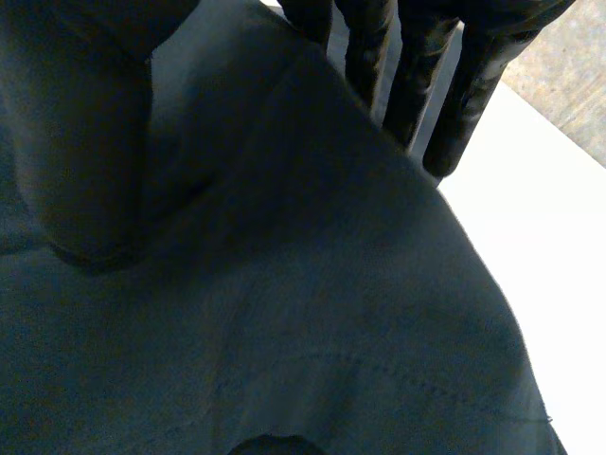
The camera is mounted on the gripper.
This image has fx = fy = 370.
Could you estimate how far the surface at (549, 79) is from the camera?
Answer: 60.7 cm.
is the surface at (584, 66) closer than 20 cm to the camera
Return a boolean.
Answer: False
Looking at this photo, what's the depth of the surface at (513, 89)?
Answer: 65.0 cm.
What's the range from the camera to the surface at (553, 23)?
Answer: 58.9 cm.
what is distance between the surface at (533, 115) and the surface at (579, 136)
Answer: 8.5 cm.
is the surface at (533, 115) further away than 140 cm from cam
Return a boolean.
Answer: False
